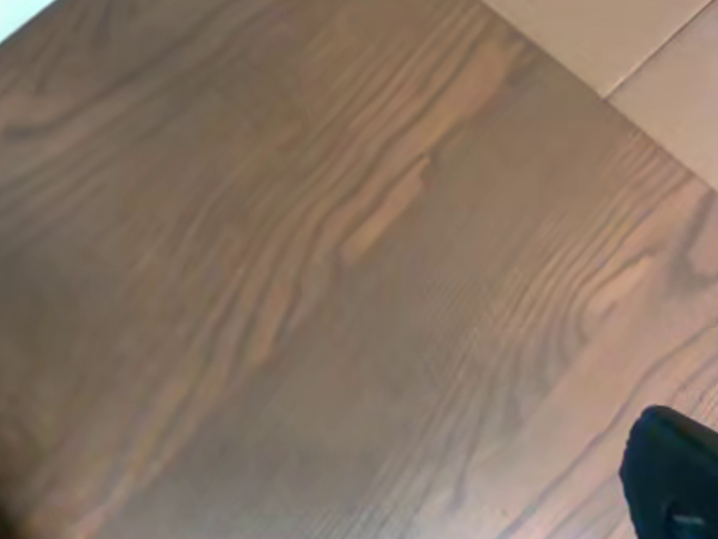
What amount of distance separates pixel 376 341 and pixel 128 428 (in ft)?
0.65

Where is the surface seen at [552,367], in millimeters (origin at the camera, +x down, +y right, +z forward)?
(77, 150, 495)

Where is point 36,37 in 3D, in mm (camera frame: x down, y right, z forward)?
(-202, -282, 488)

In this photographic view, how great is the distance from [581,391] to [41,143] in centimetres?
48.0

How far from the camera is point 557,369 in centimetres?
49.5

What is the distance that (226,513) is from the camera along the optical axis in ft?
1.42

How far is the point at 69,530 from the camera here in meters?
0.41

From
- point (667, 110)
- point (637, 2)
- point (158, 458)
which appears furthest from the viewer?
point (667, 110)

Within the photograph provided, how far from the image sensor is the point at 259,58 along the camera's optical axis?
1.688 ft

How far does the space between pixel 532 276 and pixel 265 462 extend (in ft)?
0.85

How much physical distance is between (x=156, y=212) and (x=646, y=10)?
0.41 meters

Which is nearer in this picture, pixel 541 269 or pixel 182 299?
pixel 182 299

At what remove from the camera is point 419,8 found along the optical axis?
1.798 feet

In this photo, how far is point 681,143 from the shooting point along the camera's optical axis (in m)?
0.54

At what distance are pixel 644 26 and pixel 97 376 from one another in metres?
0.50

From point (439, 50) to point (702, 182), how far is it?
25.6cm

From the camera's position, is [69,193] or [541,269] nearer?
[69,193]

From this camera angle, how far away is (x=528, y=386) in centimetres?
48.9

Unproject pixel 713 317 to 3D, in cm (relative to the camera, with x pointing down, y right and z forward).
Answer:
(3.9, 28.8, 52.4)

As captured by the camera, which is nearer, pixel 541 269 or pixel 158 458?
pixel 158 458

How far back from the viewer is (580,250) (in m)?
0.52

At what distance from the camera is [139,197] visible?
47.2 cm

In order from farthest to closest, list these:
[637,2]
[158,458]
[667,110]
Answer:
1. [667,110]
2. [637,2]
3. [158,458]
